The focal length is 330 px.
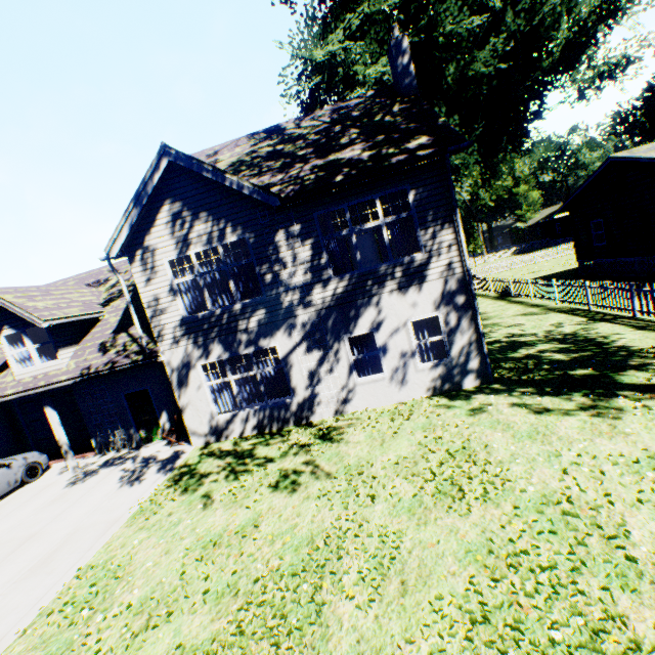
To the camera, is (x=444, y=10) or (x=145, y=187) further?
(x=444, y=10)

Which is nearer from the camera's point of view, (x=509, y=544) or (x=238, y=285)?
(x=509, y=544)

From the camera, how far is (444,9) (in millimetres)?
29297

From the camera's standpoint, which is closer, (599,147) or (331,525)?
(331,525)

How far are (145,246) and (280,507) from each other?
8724 mm

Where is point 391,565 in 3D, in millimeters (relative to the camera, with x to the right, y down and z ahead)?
(958, 3565, 4906)

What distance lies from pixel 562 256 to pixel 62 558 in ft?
152

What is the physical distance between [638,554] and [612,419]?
11.6 feet

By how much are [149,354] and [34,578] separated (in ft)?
19.4

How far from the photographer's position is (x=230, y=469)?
30.1 feet

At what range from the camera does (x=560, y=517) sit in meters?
4.93

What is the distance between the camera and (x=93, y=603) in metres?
5.74

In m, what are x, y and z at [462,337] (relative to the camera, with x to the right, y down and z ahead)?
(4.09, 0.30, 9.95)

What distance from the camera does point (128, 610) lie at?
17.7 ft

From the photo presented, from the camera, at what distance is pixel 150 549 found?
6.75 m

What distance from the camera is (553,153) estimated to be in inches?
2682

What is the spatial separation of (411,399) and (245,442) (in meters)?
5.57

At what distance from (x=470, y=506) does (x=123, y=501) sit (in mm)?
8865

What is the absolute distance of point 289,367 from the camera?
419 inches

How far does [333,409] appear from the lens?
1073 cm

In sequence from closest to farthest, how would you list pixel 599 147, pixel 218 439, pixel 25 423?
pixel 218 439
pixel 25 423
pixel 599 147

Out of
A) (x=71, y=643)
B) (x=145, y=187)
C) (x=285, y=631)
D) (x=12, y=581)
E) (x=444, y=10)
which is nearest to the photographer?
(x=285, y=631)

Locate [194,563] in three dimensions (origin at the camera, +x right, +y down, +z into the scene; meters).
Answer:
(-2.44, 4.34, 6.02)
